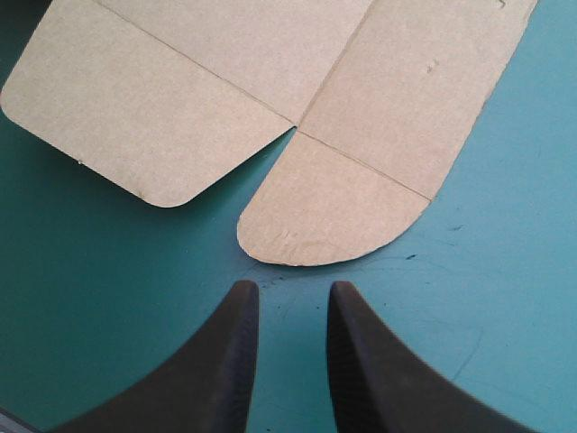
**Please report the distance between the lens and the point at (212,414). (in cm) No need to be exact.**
The depth is 6cm.

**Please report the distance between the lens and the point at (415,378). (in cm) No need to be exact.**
The depth is 8cm.

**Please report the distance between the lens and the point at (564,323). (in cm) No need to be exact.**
The depth is 14cm.

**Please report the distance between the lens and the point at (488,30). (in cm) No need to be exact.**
The depth is 16cm.

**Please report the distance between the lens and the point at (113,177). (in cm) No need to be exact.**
The depth is 14cm.

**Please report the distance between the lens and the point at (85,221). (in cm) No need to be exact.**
The depth is 16cm.

